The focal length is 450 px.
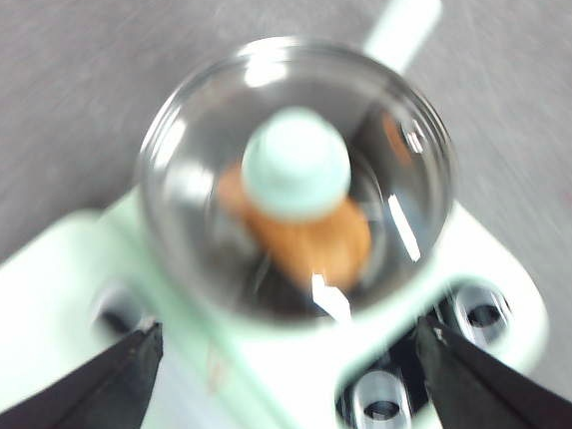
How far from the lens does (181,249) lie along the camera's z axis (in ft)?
0.73

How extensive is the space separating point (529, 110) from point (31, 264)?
396 millimetres

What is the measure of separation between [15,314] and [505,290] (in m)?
0.30

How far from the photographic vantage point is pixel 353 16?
41.8cm

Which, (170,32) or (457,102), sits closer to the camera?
(457,102)

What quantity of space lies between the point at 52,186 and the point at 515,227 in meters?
0.38

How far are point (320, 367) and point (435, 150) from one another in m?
0.15

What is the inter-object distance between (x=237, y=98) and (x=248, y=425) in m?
0.18

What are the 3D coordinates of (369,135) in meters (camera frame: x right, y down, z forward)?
(0.044, -0.042, 0.239)

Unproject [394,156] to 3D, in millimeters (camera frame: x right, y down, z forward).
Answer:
(56, -30, 232)

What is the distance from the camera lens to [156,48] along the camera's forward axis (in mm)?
415

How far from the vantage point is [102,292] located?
234 mm

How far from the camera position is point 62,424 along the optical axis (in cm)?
7.8

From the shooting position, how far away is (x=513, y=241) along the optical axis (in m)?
0.36

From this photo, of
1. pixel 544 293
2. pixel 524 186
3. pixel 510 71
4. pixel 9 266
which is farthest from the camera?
pixel 510 71

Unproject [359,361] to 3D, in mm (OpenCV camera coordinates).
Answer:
(46, 92, 281)

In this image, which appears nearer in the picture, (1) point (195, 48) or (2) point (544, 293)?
(2) point (544, 293)

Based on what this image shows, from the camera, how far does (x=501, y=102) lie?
1.282 ft

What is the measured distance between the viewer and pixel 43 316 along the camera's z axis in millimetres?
268

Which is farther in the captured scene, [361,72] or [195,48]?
[195,48]

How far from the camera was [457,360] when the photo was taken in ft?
0.31

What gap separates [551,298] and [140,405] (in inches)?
13.30

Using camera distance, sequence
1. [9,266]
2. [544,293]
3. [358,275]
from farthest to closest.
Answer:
[544,293] > [9,266] > [358,275]
